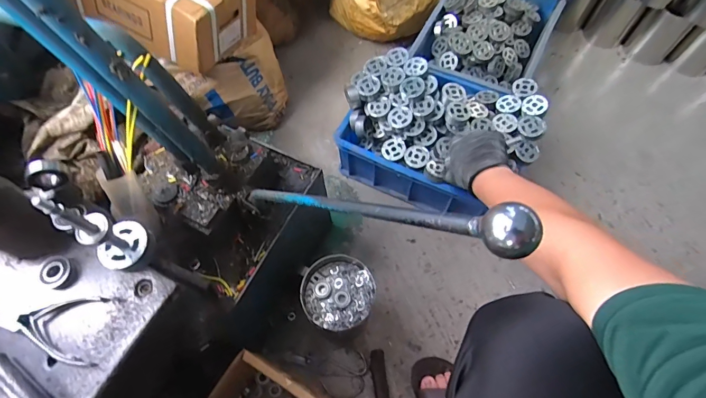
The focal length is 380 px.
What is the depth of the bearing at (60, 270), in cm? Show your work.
Endpoints: (38, 274), (77, 274)
Actual size ~ 4.3 cm
Size in pixels = 77 - 38 = 39 px
Distance from the camera = focal length * actual size / size in pixels = 380 * 4.3 / 39 = 41.9 cm
